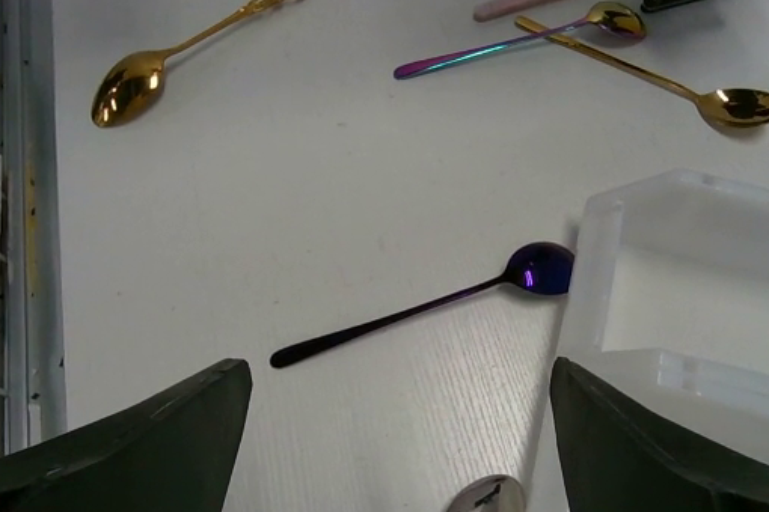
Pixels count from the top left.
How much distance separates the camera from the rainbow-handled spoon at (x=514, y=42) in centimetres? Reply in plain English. Close to 45.9 cm.
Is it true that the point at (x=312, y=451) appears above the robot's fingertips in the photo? No.
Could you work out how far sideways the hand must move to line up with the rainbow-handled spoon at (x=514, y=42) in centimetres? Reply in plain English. 7.5 cm to the right, roughly.
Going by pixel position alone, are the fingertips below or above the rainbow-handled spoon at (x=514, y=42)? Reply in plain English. In the photo, the fingertips are below the rainbow-handled spoon at (x=514, y=42).
